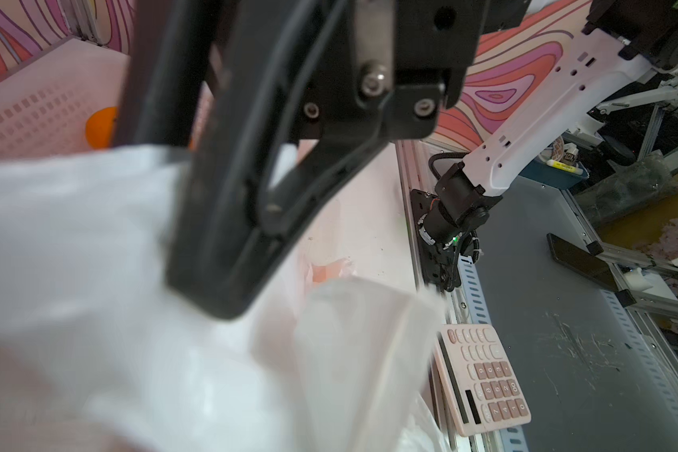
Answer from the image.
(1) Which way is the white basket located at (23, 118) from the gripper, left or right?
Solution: Left.
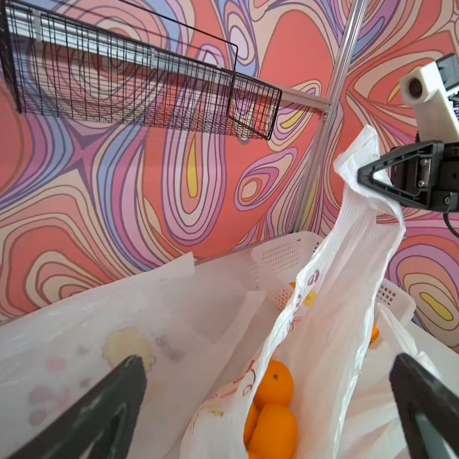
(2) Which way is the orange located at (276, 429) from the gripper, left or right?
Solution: Right.
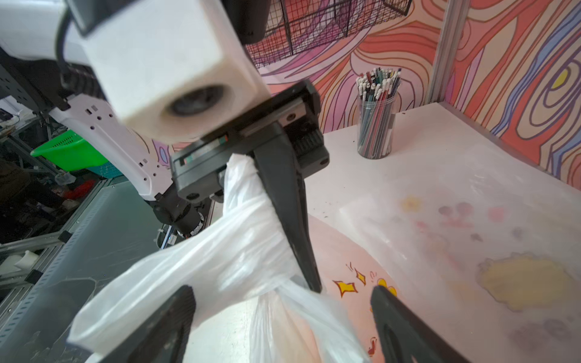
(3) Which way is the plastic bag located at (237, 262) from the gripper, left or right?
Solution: Left.
